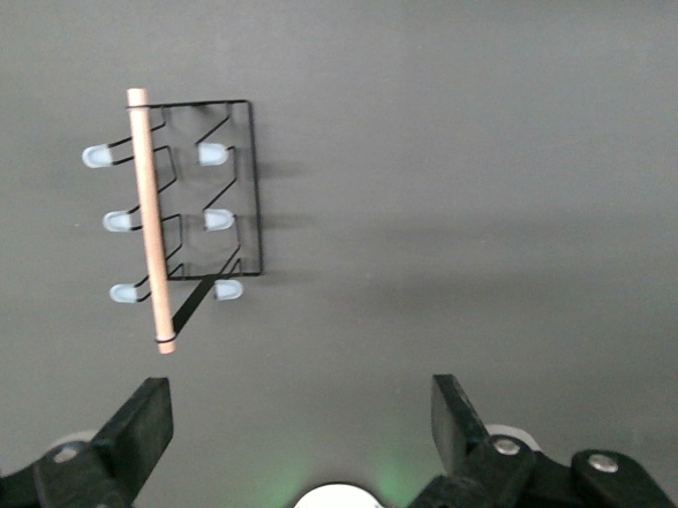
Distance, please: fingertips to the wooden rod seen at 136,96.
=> 31.7 centimeters
